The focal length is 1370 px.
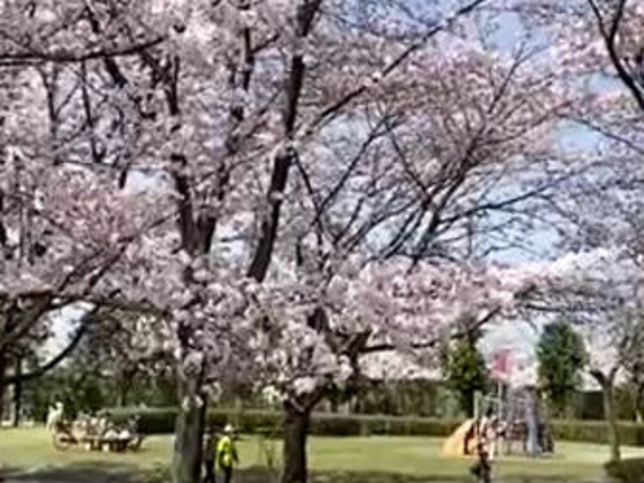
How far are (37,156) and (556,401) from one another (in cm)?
3206

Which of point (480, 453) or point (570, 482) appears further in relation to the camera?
point (570, 482)

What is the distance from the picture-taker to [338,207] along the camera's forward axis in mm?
17544

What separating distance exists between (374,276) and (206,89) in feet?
7.03

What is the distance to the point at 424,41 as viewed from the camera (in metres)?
12.8

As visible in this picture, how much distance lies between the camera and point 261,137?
11481mm

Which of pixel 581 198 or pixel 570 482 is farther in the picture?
pixel 570 482

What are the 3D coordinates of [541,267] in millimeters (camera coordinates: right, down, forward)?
(2140, 252, 13357)

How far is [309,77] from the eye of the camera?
13.9 metres

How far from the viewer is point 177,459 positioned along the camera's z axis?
12049 millimetres

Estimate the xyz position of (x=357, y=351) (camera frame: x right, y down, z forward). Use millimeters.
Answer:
(328, 1014, 12693)

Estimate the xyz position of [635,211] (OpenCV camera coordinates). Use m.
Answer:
(3.49, -0.33, 15.20)

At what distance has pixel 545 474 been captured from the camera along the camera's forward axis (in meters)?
24.9

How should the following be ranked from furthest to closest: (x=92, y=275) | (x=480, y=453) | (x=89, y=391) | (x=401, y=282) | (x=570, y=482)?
1. (x=89, y=391)
2. (x=570, y=482)
3. (x=480, y=453)
4. (x=401, y=282)
5. (x=92, y=275)

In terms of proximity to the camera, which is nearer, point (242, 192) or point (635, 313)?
point (242, 192)

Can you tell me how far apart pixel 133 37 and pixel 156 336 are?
5.21m

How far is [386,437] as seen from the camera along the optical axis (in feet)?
121

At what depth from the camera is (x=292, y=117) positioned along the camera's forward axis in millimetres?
11976

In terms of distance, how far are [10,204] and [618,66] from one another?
6.08 meters

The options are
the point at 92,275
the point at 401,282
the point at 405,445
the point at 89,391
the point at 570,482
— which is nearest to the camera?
the point at 92,275

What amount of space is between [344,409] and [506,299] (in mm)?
29902

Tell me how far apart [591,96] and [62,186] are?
6960 millimetres

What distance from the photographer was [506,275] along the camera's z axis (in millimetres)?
12707
